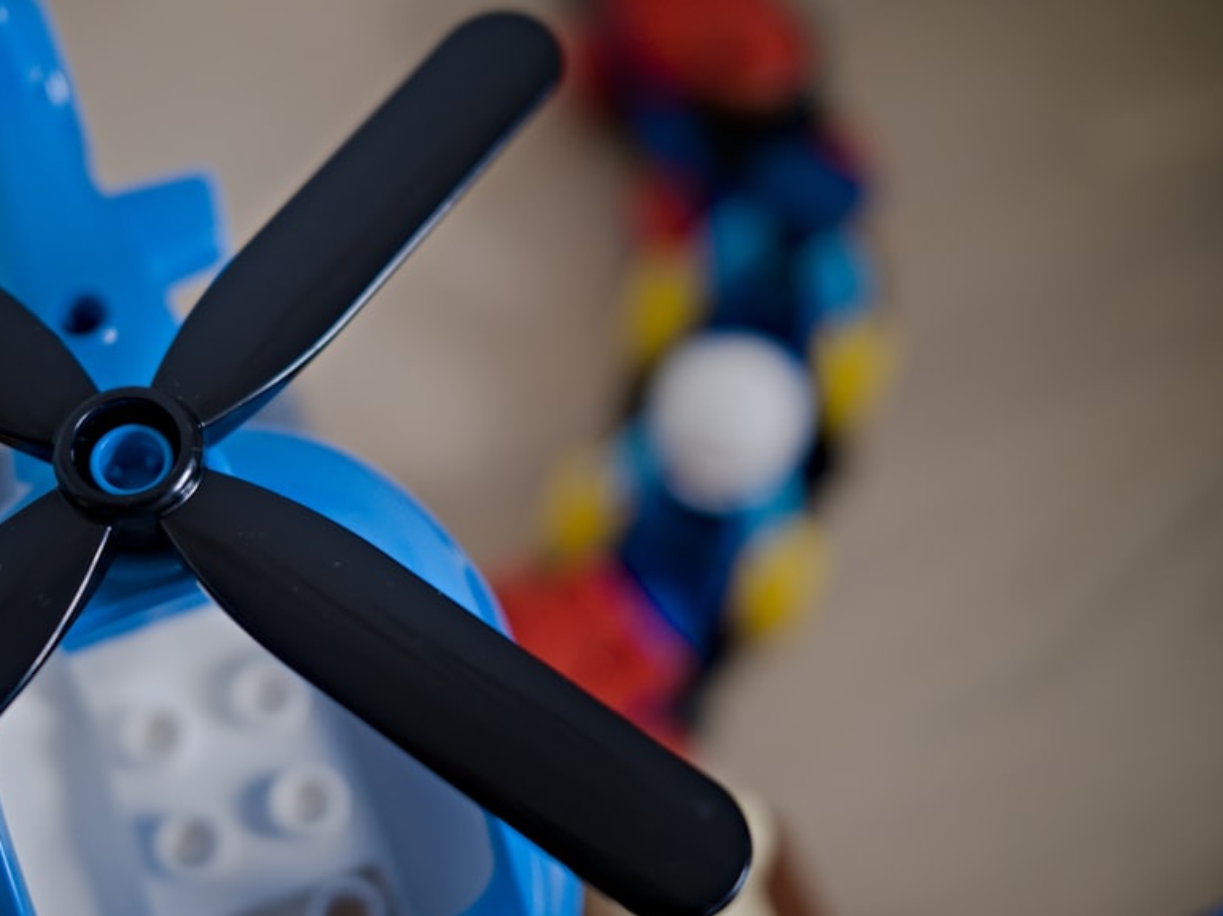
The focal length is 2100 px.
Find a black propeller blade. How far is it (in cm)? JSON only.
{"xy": [466, 700], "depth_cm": 19.6}
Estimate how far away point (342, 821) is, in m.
0.23
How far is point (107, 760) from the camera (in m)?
0.23
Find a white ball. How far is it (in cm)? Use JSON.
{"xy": [729, 419], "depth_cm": 32.3}
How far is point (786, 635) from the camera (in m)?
0.35
